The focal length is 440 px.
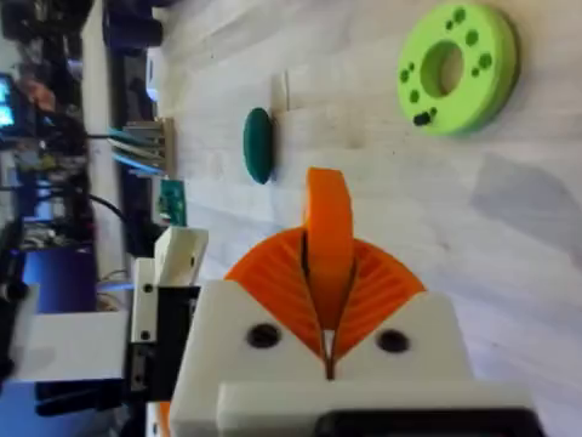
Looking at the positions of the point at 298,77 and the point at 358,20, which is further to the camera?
the point at 298,77

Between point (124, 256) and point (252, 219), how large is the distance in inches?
70.91

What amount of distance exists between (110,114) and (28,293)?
217.7 centimetres

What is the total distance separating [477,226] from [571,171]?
7.4 cm

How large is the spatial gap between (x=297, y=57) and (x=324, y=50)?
0.167 ft

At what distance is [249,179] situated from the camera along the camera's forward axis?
617 mm

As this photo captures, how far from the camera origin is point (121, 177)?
2.30 metres

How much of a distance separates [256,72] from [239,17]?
90mm

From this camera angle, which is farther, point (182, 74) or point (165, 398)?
point (182, 74)

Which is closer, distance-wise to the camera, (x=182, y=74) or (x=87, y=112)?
(x=182, y=74)

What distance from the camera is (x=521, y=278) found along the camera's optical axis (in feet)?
0.91

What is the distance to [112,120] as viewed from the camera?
237.8 centimetres

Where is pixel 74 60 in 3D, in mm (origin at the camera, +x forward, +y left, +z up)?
(3091, 1462, 1076)

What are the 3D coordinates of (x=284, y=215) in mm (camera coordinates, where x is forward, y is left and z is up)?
(540, 8, 4)

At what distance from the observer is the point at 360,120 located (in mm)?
400

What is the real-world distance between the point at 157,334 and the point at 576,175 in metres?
0.34

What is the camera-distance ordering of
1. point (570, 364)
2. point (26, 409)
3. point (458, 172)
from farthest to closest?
point (26, 409) > point (458, 172) > point (570, 364)

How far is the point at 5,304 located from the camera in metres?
0.40

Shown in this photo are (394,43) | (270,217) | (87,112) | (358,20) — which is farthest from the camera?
(87,112)

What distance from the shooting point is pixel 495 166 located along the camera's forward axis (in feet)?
0.94

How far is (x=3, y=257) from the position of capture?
408 mm

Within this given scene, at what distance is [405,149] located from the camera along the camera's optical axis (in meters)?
0.35

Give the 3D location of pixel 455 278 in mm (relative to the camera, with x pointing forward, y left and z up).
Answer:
(325, -123, -45)
